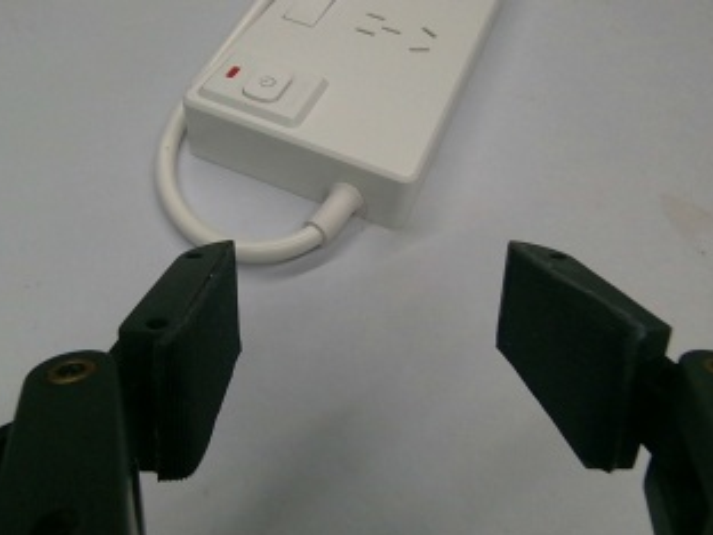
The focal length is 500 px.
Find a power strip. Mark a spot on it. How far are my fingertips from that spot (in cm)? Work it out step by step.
Where the fingertips would meet: at (382, 283), depth ≈ 11.2 cm
Power strip: at (318, 106), depth ≈ 17.6 cm
Ahead = object depth - fingertip depth = 17.6 - 11.2 = 6.4 cm
Right of the fingertips ≈ -1.7 cm
Down from the fingertips ≈ -6.2 cm
Total distance = √(ahead² + right² + down²) = √(6.4² + (-1.7)² + (-6.2)²) = 9.1 cm
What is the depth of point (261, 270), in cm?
16.5
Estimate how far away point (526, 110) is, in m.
0.218
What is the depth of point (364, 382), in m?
0.147
